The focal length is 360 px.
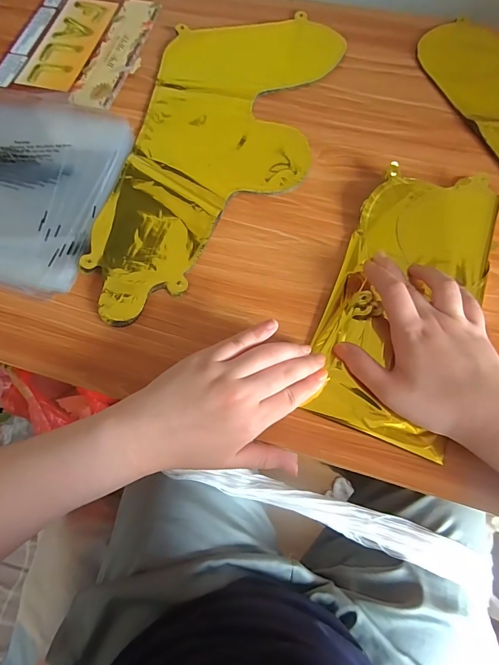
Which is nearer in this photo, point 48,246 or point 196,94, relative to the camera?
point 48,246

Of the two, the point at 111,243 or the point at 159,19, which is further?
the point at 159,19

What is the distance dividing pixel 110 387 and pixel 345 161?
1.079 ft

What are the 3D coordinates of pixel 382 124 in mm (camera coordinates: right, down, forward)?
(148, -231, 395)

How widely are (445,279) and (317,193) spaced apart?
0.508ft

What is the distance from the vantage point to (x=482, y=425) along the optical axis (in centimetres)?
24.7

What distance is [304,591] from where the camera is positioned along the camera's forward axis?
1.448 ft

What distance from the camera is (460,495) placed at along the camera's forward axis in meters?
0.28

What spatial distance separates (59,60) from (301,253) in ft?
1.30

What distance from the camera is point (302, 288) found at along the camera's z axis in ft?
1.11

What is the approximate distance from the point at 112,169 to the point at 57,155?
0.222 ft

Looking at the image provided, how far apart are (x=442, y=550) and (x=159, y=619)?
34.3 centimetres

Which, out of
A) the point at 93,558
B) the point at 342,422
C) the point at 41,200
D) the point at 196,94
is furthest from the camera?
the point at 93,558

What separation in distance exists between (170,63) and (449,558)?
2.269 feet

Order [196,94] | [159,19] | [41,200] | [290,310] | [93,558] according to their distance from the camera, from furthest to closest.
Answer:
[93,558] → [159,19] → [196,94] → [41,200] → [290,310]

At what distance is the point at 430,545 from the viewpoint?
0.45 meters

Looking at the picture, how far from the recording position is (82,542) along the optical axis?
52.2 centimetres

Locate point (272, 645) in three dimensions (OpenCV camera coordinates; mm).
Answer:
(22, 297, 351)

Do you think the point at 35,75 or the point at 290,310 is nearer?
the point at 290,310

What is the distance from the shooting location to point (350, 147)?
1.271ft

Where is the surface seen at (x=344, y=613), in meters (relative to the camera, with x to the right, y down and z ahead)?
(0.108, 0.318, 0.416)

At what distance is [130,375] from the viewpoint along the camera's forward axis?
12.90 inches

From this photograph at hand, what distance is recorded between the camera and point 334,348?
0.32 m
